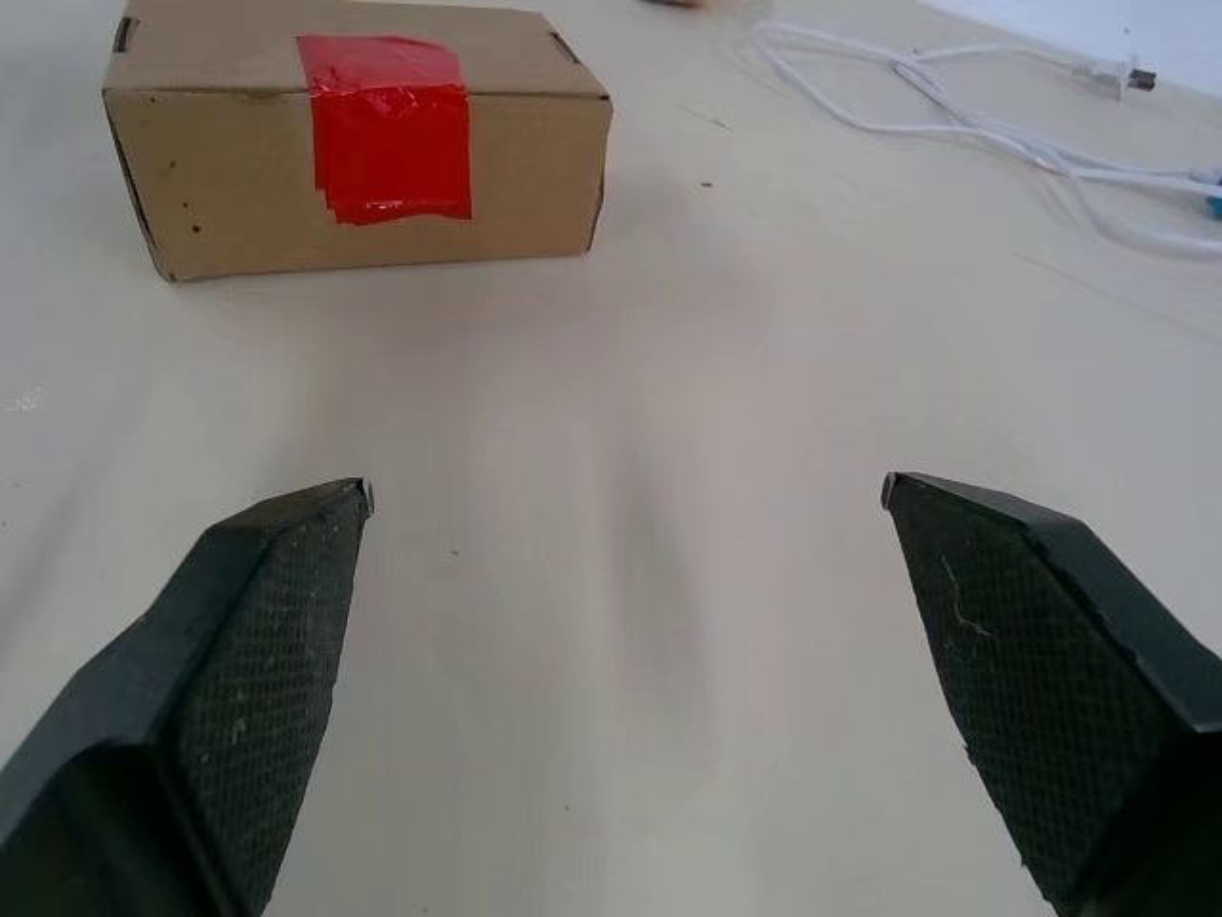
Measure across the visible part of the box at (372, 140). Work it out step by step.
Physical span ≈ 14.3 cm
Edges: (115, 140), (606, 140)
Span in the image = 606 − 115 = 491 px
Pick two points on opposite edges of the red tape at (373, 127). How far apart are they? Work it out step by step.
Physical span ≈ 4.5 cm
Edges: (313, 131), (467, 123)
Span in the image = √((467 − 313)² + (131 − 123)²) = 154 px
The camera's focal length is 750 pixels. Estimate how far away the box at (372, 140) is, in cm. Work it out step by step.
Depth = focal length × physical span / span in the image = 750 × 14.3 / 491 = 21.8 cm
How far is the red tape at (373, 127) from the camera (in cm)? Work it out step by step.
Depth = focal length × physical span / span in the image = 750 × 4.5 / 154 = 21.9 cm
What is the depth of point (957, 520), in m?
0.084
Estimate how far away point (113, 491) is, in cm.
17.5
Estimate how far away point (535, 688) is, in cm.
16.0
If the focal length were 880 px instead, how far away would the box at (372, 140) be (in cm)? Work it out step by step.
Depth = focal length × physical span / span in the image = 880 × 14.3 / 491 = 25.6 cm
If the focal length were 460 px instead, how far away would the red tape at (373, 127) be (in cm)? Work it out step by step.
Depth = focal length × physical span / span in the image = 460 × 4.5 / 154 = 13.4 cm
